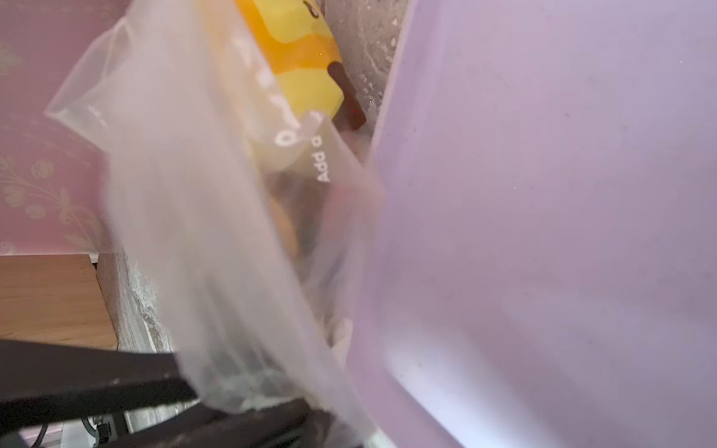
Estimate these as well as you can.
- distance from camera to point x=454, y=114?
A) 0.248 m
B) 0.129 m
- B)
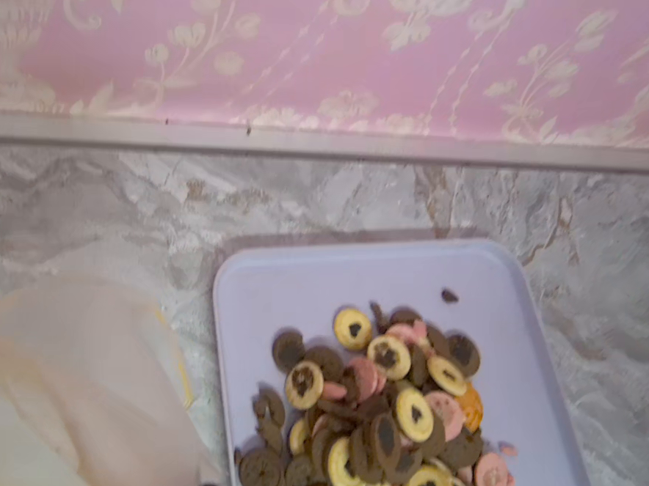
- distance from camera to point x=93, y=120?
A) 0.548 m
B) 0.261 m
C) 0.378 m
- C)
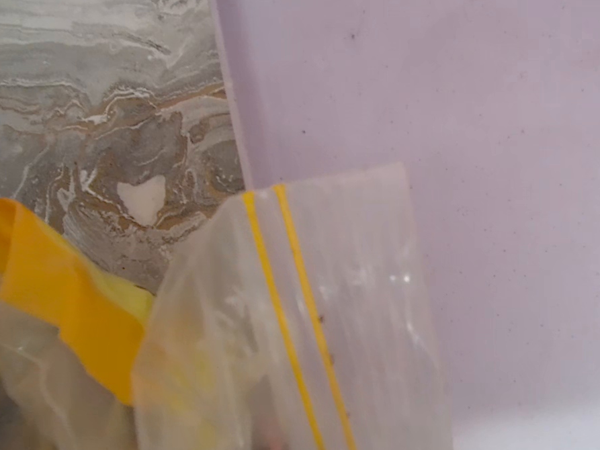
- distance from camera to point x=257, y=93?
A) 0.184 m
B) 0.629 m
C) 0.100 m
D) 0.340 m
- A)
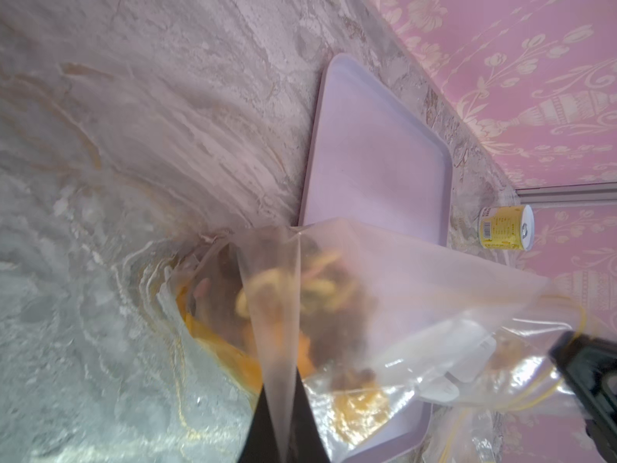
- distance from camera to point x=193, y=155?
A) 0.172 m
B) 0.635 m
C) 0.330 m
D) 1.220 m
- A)
